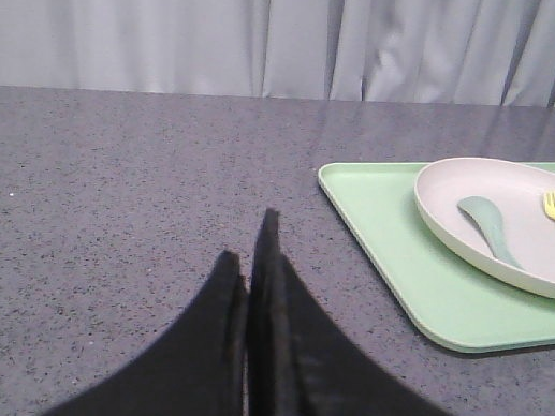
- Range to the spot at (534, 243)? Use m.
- Maybe 0.511 m.
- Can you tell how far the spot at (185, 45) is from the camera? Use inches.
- I'd say 28.1 in.
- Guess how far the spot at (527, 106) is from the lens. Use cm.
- 91.0 cm.
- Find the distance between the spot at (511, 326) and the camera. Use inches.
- Maybe 16.2 in.
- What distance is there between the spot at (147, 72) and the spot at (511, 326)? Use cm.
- 54.9 cm
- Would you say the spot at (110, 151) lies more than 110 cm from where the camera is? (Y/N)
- N
